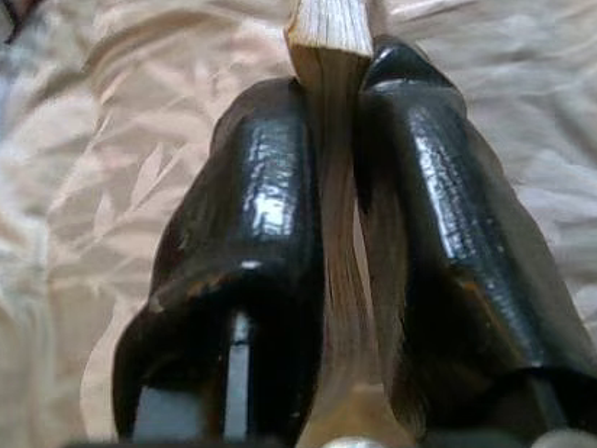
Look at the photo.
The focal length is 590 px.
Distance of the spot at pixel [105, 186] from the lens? The camera is separated from the spot at pixel [105, 186] by 30.5 centimeters.
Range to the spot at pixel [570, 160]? The photo places the spot at pixel [570, 160] at a depth of 24.8 centimeters.
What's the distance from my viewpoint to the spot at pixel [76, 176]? Seen from the camera, the spot at pixel [76, 176] lies at a depth of 31.8 centimeters.
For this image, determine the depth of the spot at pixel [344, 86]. The camera is separated from the spot at pixel [344, 86] by 8.1 centimeters.
